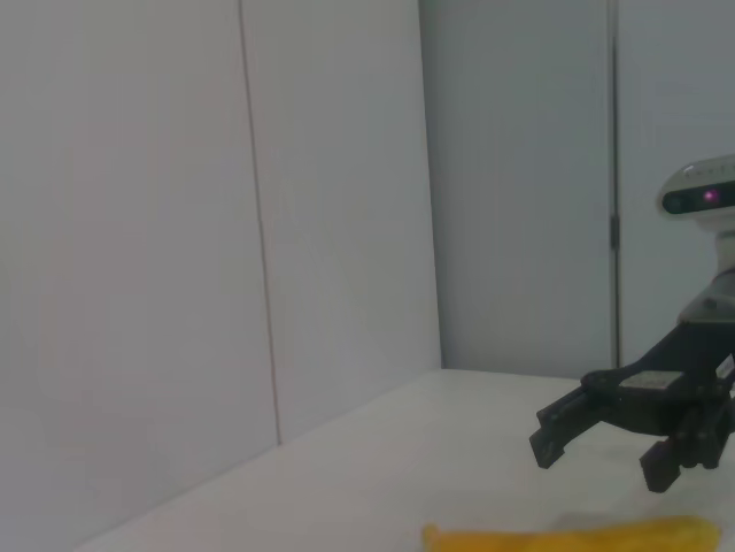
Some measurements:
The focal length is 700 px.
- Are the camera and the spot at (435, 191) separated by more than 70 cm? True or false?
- true
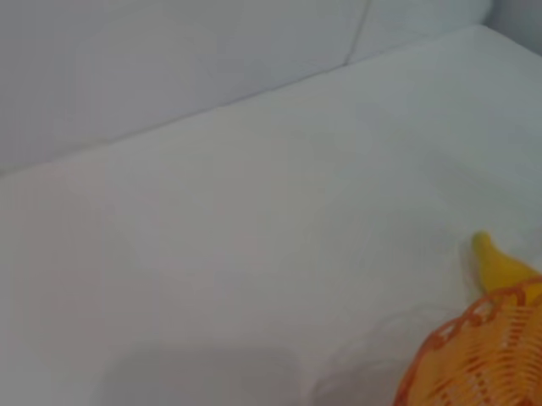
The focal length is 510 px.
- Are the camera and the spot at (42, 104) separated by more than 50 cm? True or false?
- false
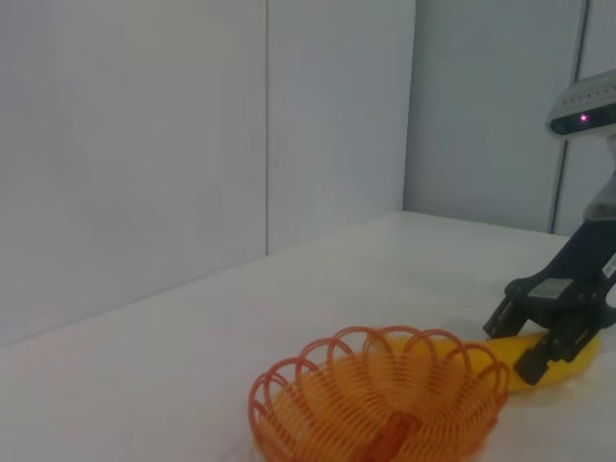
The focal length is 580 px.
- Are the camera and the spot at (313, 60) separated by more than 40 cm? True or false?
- true
